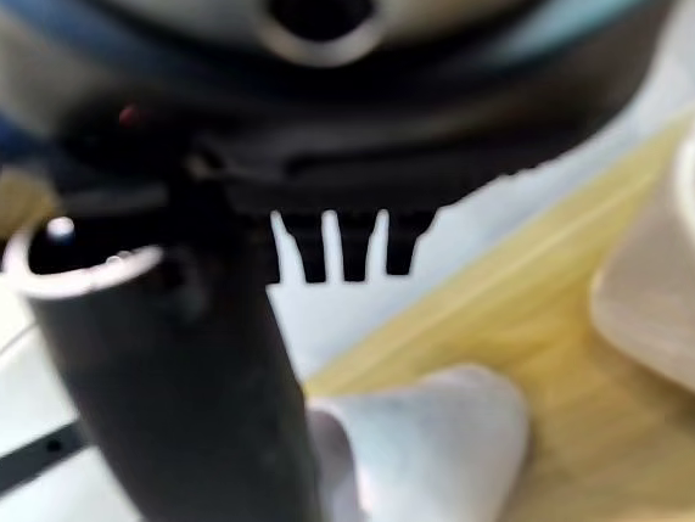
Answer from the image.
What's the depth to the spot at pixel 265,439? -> Roughly 7.0 centimetres from the viewpoint.
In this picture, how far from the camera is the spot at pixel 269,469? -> It's roughly 7.2 centimetres from the lens.
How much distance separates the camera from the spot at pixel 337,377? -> Roughly 31.5 centimetres from the viewpoint.
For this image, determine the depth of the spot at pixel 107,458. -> It's about 6.4 centimetres away.
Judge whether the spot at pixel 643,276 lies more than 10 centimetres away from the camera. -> Yes
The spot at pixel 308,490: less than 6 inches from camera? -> Yes
